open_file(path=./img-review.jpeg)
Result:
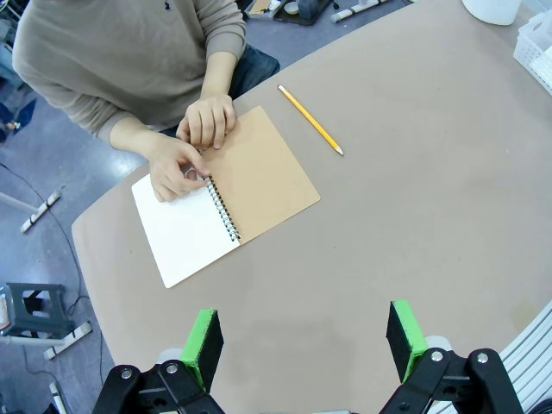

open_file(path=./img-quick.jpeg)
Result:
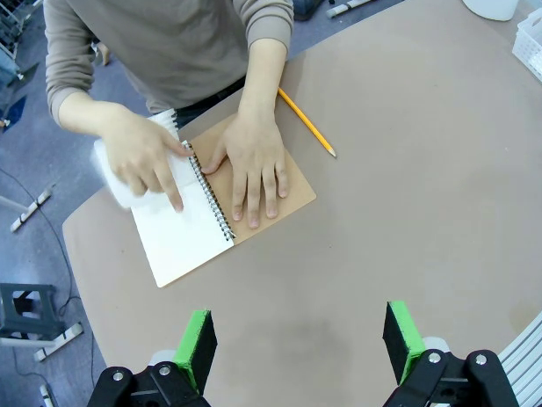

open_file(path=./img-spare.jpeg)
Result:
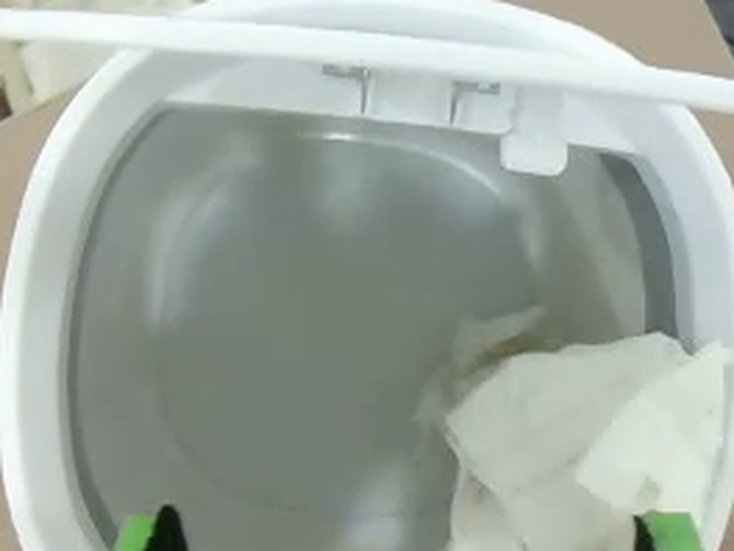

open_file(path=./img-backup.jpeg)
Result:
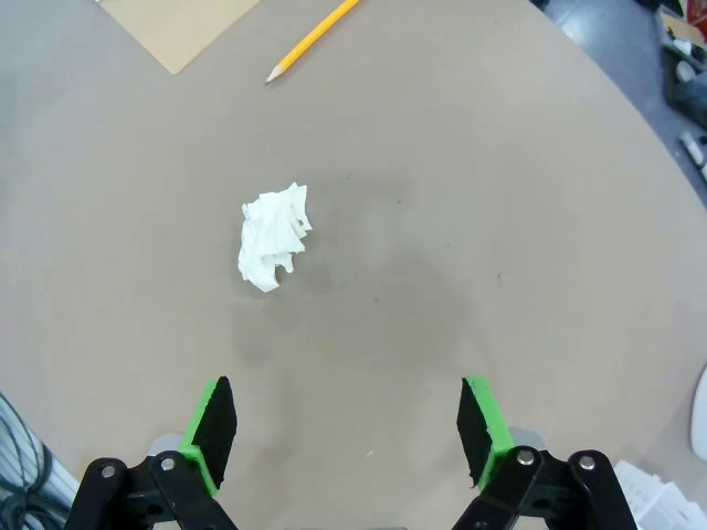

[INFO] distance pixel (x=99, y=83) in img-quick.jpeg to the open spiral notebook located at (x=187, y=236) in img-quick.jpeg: 216 cm
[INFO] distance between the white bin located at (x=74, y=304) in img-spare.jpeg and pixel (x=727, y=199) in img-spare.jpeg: 12 cm
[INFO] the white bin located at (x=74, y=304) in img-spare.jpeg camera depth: 18 cm
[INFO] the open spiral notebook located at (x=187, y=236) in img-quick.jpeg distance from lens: 48 cm
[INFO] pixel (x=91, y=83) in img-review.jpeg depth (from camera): 48 cm
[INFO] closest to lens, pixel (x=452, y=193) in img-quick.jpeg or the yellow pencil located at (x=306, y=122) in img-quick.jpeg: pixel (x=452, y=193) in img-quick.jpeg
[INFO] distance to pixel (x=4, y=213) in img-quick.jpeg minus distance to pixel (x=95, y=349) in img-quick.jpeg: 51 cm
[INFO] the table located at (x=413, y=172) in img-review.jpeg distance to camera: 43 cm
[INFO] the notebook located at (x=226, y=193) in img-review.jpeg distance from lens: 49 cm
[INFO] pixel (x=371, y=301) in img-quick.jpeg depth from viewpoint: 39 cm
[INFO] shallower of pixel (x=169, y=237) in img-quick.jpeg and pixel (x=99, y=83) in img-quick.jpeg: pixel (x=169, y=237) in img-quick.jpeg
